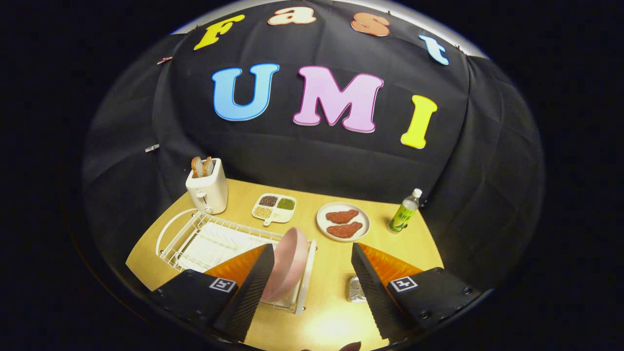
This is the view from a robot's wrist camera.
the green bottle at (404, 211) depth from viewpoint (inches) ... 18.5
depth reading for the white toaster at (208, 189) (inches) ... 16.5
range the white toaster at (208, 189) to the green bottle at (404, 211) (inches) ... 25.2
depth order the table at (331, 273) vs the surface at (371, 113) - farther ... surface at (371, 113)
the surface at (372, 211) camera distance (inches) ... 25.1
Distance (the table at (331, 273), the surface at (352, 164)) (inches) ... 20.6
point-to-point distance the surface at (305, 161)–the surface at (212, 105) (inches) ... 21.7
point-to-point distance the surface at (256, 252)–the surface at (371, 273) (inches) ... 3.7
